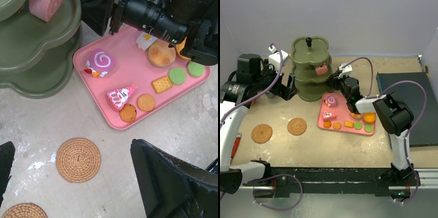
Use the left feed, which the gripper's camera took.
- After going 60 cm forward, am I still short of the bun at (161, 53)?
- no
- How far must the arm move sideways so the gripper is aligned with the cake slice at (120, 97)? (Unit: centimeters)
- 8.3 cm right to line up with the cake slice at (120, 97).
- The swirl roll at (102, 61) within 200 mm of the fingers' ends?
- no
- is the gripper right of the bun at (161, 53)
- no
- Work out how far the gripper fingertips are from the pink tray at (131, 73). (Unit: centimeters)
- Looks like 37.5 cm.
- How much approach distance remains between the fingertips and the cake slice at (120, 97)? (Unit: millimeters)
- 233 mm from the fingertips.
